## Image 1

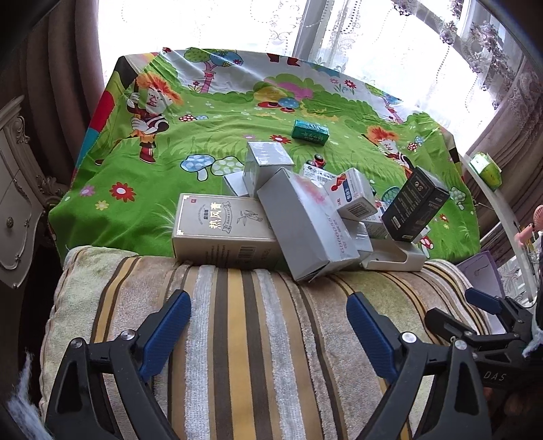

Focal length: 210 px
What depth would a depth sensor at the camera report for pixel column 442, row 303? Close to 13.1 centimetres.
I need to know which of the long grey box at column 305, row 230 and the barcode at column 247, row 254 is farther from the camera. The more distant is the barcode.
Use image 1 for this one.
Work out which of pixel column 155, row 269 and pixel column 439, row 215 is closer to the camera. Pixel column 155, row 269 is closer to the camera.
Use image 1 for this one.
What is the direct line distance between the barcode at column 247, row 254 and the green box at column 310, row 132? Close to 29.9 centimetres.
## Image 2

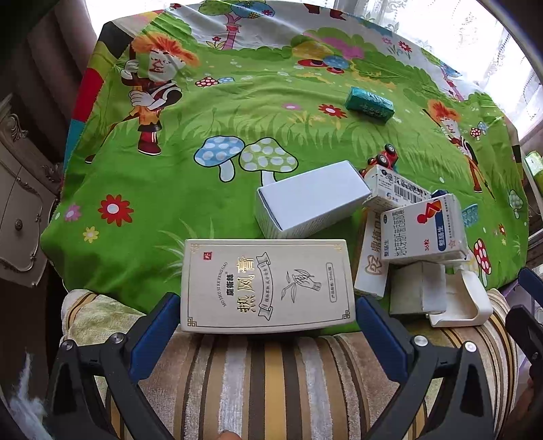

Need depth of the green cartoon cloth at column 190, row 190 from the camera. 17.3 centimetres.
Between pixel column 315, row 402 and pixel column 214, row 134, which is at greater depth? The farther one is pixel column 214, row 134.
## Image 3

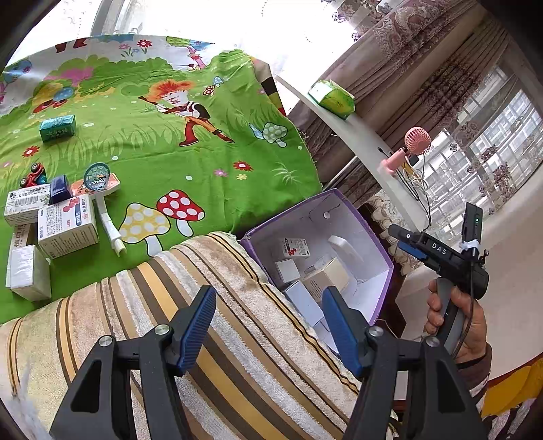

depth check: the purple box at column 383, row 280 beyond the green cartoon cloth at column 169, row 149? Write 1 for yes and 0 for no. 1
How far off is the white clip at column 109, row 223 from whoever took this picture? Approximately 18.0 centimetres.
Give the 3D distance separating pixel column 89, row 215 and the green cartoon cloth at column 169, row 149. Roughly 18.9 centimetres in a straight line.
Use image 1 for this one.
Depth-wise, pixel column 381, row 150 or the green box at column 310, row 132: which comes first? It looks like the green box at column 310, row 132 is nearer.
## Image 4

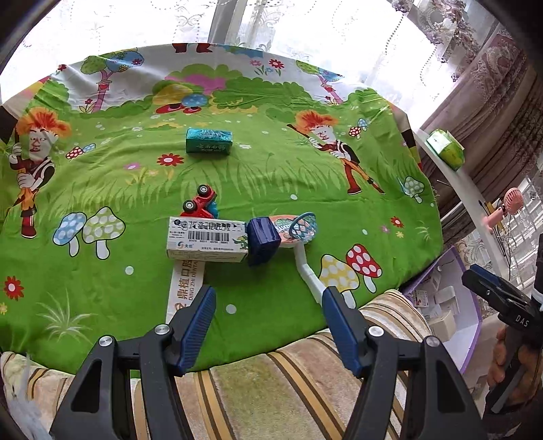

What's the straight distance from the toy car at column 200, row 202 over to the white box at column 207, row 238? It comes to 5.1 centimetres.
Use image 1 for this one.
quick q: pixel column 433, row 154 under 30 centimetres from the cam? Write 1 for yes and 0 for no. 0
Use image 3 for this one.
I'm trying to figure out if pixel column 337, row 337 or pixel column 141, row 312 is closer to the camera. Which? Pixel column 337, row 337, I think.
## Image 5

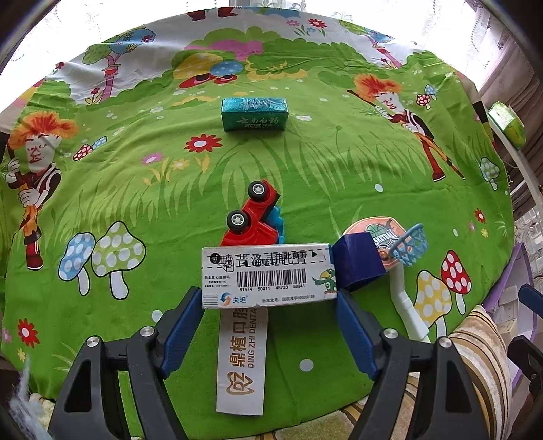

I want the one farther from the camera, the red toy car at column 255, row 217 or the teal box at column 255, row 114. The teal box is further away.
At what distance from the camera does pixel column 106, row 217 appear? Close to 15.5 centimetres.
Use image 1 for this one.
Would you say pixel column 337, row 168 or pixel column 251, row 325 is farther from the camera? Pixel column 337, row 168.
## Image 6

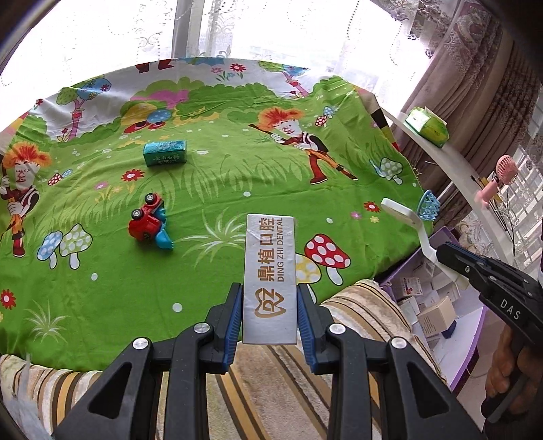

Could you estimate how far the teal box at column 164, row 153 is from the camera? Somewhere near 27.7 centimetres.
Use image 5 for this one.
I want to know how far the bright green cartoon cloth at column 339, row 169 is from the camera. Maybe 19.6 centimetres.
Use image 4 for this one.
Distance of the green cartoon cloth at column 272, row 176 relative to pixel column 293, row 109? Estimated: 25.7 centimetres.
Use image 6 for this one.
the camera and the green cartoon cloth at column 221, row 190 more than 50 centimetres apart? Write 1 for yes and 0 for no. 0
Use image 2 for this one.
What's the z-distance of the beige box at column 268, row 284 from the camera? The depth is 10.6 centimetres.
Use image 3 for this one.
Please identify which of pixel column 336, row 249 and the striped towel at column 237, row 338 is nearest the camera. That would be the striped towel at column 237, row 338.
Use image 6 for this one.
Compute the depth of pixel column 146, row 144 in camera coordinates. Roughly 26.9 centimetres.
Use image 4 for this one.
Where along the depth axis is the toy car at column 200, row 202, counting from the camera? It's roughly 20.8 centimetres from the lens.
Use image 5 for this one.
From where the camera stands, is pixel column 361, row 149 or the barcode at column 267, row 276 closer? The barcode at column 267, row 276.
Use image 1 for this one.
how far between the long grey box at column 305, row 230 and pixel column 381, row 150 About 46.0 centimetres.
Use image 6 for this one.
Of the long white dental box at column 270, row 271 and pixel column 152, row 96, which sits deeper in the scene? It would be pixel column 152, row 96.
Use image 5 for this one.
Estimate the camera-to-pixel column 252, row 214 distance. 13.2 centimetres from the camera.
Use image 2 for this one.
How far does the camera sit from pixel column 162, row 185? The depth is 17.1 centimetres.
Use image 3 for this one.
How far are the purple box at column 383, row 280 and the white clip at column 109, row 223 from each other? Straight line: 50.8 centimetres.
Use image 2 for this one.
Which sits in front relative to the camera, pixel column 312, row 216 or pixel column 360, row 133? Pixel column 312, row 216 is closer to the camera.
